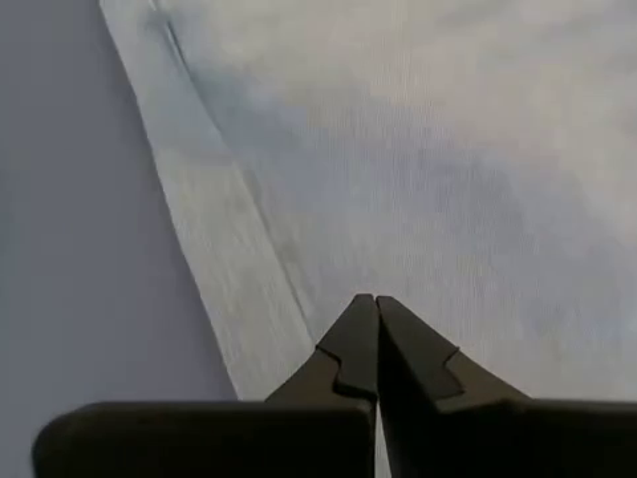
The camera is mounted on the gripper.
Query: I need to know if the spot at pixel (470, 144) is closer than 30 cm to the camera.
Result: Yep.
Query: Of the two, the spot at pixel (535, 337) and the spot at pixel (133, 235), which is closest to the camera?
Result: The spot at pixel (535, 337).
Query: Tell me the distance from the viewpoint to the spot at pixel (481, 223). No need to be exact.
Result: 19 cm.
